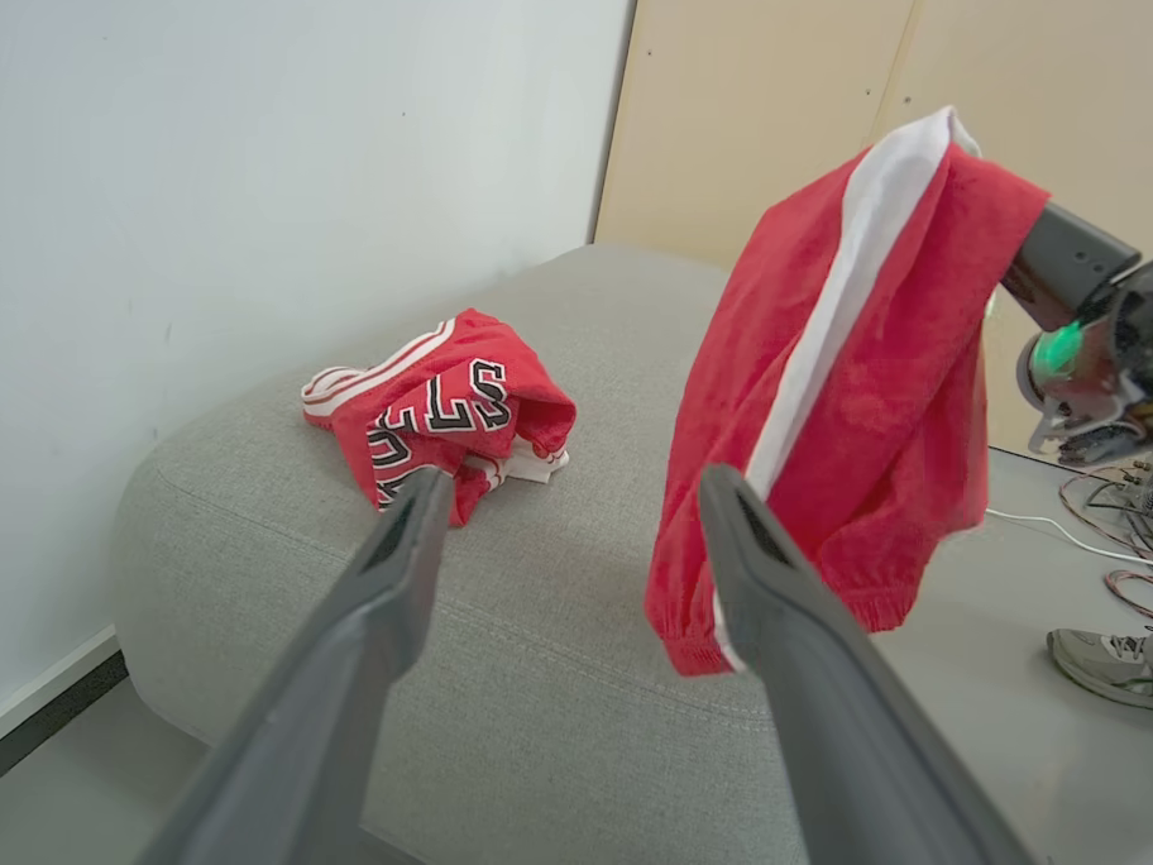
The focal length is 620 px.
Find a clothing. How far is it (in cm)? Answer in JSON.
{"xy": [460, 407], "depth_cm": 36.3}
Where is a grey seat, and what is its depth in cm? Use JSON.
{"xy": [567, 755], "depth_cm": 35.7}
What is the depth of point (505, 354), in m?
0.401
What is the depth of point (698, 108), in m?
1.397
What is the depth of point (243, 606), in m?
0.412
